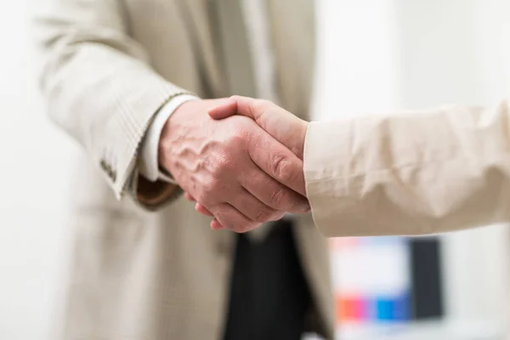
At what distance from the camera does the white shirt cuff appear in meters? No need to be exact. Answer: Depth: 0.73 meters.
